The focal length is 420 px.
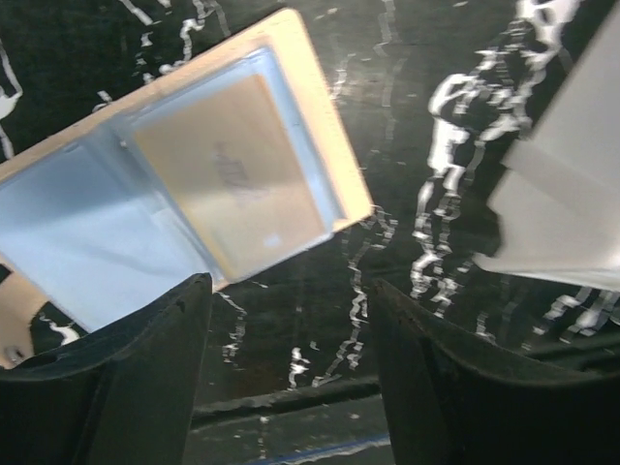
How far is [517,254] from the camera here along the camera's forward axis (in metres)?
0.215

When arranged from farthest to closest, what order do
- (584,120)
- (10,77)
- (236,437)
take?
(236,437) > (584,120) > (10,77)

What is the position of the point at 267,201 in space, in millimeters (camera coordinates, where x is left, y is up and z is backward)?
(19, 14, -191)

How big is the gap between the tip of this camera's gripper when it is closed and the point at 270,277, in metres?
0.081

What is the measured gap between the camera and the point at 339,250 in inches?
9.09

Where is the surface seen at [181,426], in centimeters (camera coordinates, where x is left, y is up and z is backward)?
(3.5, -5.3, -11.2)

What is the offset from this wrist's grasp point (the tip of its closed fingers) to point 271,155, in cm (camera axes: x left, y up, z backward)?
(0.8, 5.2, -3.0)

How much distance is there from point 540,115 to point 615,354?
30.1 cm

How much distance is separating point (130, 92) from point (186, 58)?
25 millimetres

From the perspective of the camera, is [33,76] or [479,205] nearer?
[33,76]

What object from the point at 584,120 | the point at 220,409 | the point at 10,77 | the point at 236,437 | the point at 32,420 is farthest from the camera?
the point at 236,437

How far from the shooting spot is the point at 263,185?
186 millimetres

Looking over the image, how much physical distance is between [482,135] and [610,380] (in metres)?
0.191

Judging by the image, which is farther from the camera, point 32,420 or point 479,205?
point 479,205

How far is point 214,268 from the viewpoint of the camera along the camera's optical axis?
0.203m

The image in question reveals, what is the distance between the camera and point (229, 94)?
0.162 metres

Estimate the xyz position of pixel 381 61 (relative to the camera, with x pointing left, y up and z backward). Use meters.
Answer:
(-0.030, 0.072, -0.177)

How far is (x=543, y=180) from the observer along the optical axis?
0.206 metres

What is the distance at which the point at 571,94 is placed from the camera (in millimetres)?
207

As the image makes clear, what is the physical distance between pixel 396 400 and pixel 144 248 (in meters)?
0.131

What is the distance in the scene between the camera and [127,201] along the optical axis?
175mm

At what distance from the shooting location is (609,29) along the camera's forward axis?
0.193 metres

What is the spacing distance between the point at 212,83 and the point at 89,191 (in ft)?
0.220

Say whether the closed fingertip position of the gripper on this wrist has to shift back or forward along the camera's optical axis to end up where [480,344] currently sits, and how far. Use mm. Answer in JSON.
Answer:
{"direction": "back", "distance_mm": 59}

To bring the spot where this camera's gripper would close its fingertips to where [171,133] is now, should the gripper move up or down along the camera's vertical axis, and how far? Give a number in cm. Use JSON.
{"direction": "up", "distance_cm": 5.9}

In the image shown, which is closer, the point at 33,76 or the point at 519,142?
the point at 33,76

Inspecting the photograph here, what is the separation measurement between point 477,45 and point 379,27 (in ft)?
0.156
